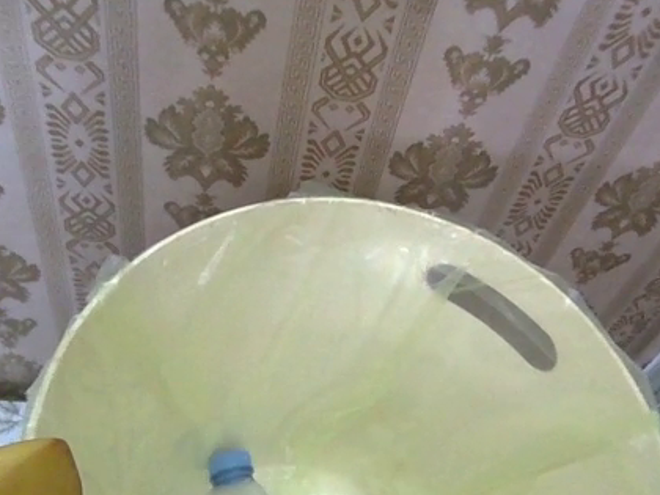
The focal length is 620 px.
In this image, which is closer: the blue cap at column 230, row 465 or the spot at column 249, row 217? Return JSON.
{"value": "spot at column 249, row 217"}

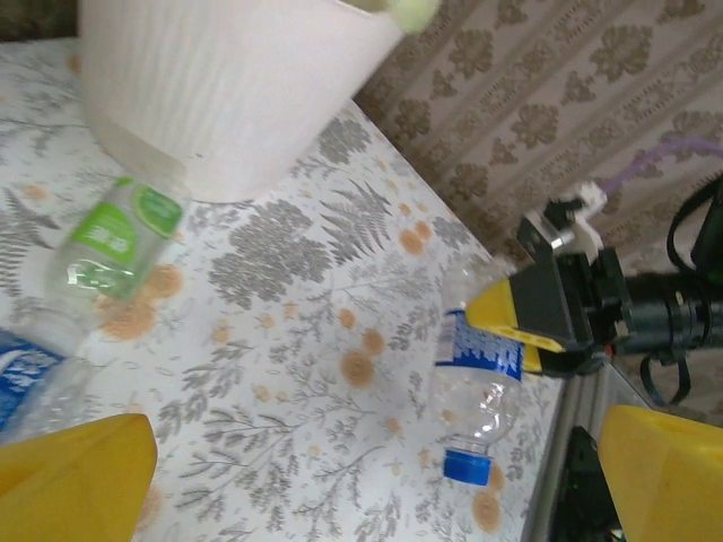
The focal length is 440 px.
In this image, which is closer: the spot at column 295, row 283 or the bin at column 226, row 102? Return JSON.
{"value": "bin at column 226, row 102"}

